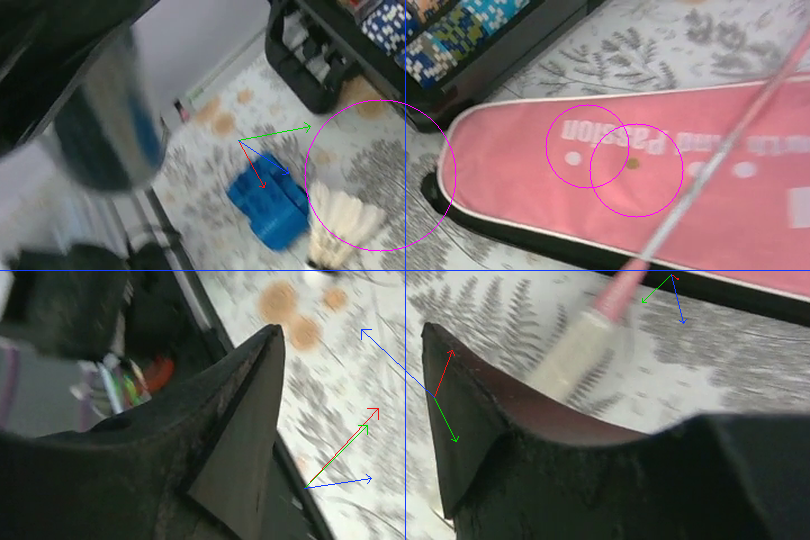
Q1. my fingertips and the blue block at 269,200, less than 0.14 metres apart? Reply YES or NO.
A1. NO.

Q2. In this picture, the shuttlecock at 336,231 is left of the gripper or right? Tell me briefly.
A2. Left.

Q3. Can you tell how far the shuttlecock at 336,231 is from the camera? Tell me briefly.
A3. Around 0.381 metres.

